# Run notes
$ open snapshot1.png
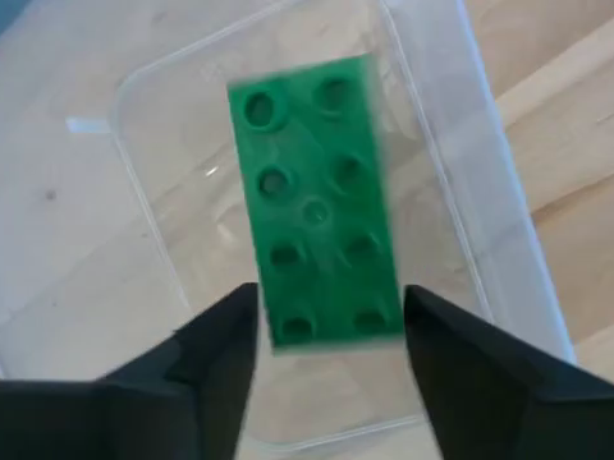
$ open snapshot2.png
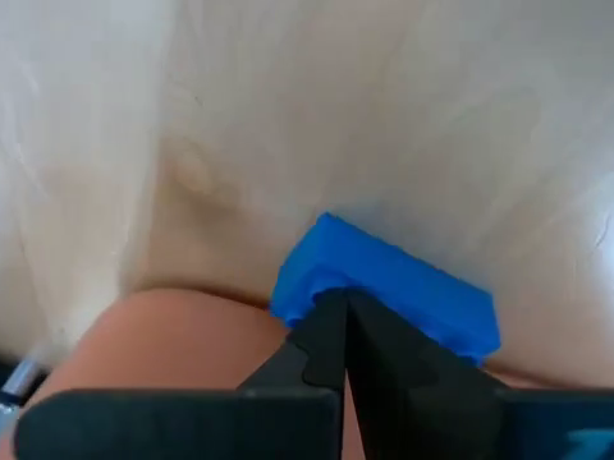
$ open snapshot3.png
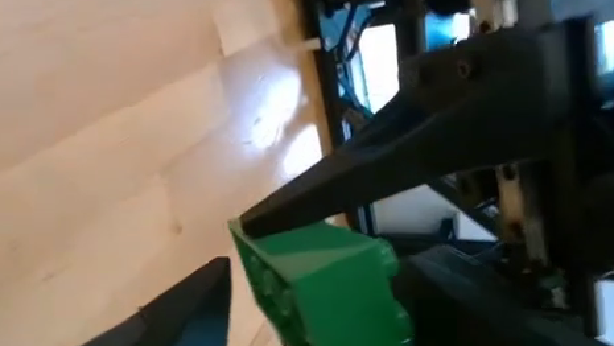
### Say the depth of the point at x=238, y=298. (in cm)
approximately 39 cm

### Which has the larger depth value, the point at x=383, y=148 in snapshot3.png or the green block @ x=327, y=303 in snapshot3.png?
the point at x=383, y=148 in snapshot3.png

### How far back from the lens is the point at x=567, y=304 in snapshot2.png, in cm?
approximately 13 cm

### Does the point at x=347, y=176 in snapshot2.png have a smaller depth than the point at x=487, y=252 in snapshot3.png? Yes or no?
yes

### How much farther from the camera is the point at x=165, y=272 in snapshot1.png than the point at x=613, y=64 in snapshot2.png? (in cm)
8 cm

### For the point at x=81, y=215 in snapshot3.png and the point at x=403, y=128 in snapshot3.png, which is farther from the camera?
the point at x=81, y=215 in snapshot3.png

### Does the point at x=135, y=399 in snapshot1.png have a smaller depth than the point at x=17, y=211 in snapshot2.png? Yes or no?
yes

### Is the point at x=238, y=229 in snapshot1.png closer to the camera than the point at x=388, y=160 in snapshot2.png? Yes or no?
no

